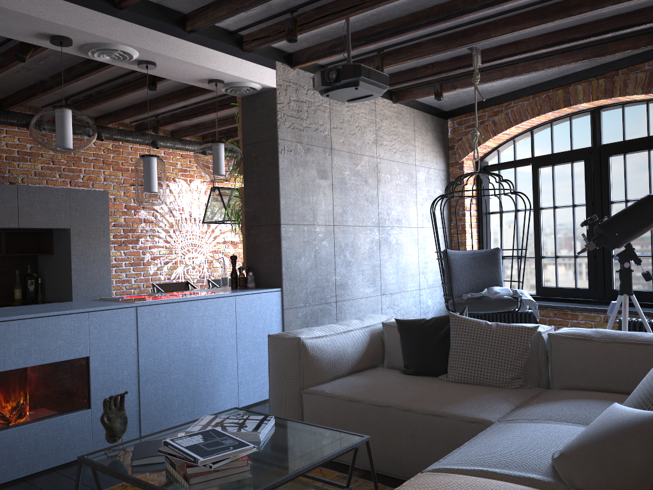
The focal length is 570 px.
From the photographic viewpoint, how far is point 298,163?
4610 mm

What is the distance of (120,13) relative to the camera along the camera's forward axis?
339 centimetres

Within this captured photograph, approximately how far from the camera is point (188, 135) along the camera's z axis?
704 cm

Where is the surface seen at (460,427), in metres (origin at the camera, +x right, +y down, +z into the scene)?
(0.60, 0.80, 2.53)

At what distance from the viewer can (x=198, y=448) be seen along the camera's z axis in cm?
182

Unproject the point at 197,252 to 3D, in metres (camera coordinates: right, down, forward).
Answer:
(-1.72, 0.05, 7.55)

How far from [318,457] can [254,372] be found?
2281 millimetres

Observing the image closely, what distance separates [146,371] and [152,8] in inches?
89.2

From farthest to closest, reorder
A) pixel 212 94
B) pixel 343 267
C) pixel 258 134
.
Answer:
pixel 212 94, pixel 343 267, pixel 258 134

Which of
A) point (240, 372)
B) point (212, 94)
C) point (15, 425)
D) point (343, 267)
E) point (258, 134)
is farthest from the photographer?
point (212, 94)

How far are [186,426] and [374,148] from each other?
12.2 ft

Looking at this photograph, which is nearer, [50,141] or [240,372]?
[50,141]

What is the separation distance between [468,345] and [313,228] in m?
2.05

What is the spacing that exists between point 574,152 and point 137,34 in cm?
429

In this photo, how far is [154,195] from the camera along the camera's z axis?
12.1ft

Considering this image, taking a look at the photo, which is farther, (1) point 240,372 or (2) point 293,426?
(1) point 240,372

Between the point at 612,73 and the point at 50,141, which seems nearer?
the point at 50,141

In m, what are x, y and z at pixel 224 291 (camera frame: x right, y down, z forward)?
(-0.77, 0.32, 4.29)

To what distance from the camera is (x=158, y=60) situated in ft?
12.3

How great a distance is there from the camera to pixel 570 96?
17.7ft

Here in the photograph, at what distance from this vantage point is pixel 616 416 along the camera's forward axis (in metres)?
1.73

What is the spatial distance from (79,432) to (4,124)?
3681 mm

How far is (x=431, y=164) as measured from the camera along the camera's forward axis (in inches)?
251
